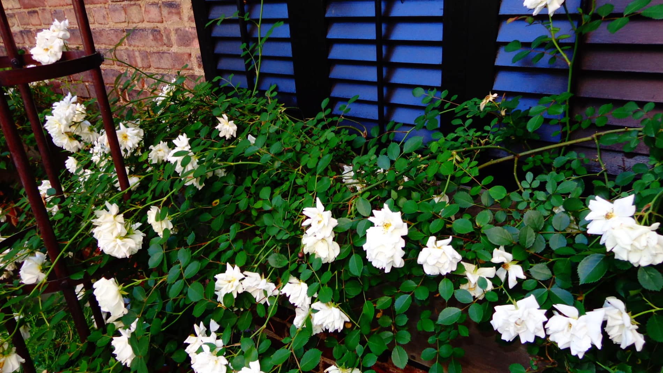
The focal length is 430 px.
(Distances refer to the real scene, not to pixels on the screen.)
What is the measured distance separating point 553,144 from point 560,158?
94mm

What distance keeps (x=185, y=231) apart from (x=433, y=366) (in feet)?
2.45

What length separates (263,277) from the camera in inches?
40.9

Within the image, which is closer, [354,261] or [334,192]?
[354,261]

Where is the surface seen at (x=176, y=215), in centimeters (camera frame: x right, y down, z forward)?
(-42, 8, 116)

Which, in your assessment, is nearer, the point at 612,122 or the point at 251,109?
the point at 612,122

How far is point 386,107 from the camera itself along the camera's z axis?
1422mm

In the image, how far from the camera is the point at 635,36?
960 millimetres

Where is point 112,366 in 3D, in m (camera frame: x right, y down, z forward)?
(-0.56, 0.46, 1.11)

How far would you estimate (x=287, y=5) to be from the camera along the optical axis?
4.90 ft

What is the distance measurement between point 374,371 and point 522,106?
2.59ft

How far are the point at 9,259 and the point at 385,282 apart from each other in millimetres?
1029

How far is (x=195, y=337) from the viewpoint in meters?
1.05

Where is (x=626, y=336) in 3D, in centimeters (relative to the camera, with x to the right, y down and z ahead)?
(51, 26, 76)

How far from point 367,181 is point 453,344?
54cm

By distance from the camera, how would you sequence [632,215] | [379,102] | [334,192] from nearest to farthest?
1. [632,215]
2. [334,192]
3. [379,102]

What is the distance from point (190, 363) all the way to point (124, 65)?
1443mm

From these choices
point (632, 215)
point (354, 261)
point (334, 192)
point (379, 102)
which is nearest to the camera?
point (632, 215)

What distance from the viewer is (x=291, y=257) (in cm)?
104

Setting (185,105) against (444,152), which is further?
(185,105)

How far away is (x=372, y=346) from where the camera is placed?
3.10 feet

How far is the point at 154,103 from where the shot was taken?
5.33 ft

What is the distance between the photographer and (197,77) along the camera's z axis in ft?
6.06
